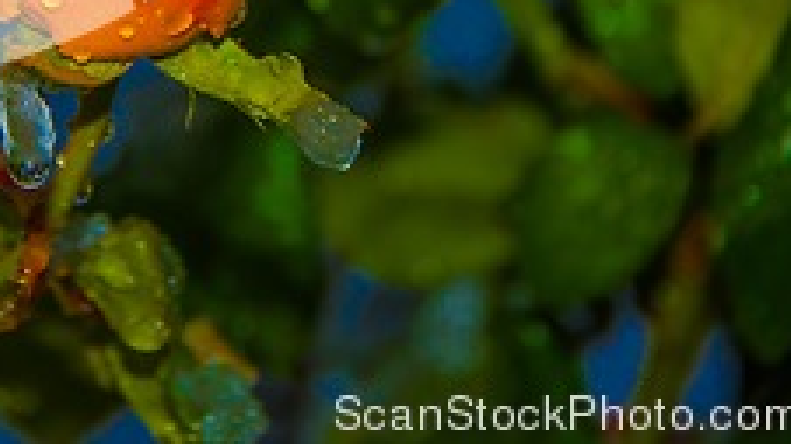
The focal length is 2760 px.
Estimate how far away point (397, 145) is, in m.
0.376
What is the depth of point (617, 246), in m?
0.349
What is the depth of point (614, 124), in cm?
35.2
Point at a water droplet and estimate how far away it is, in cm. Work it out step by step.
Position in the image: (26, 134)
Endpoints: (15, 78), (36, 187)
Span in pixels = √((36 − 15)² + (187 − 78)²) = 111 px
True span ≈ 1.2 cm
Depth = focal length × true span ÷ span in pixels = 2760 × 1.2 ÷ 111 = 29.8 cm
